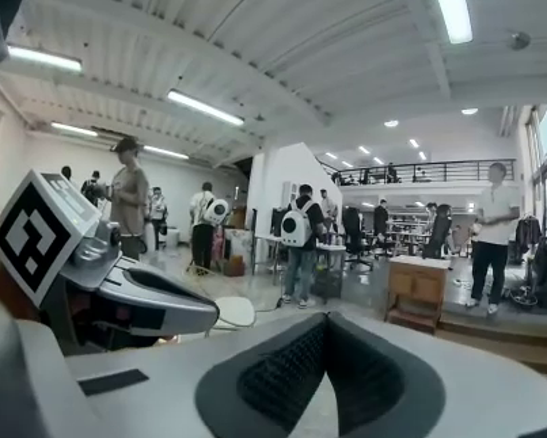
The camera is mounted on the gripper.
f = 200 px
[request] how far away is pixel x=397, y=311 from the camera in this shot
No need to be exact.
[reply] 2.1 m
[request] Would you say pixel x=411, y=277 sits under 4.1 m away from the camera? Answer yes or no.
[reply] yes
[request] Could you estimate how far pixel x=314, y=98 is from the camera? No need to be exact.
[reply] 2.6 m
